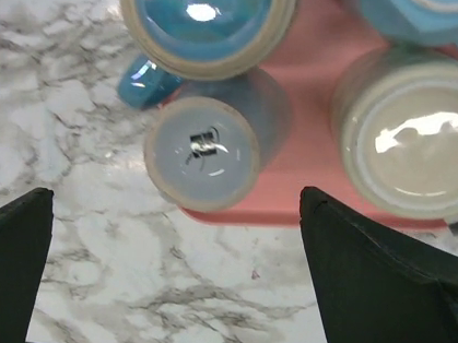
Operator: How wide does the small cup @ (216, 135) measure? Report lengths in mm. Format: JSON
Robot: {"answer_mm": 60}
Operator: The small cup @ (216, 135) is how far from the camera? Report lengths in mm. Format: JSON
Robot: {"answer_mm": 235}
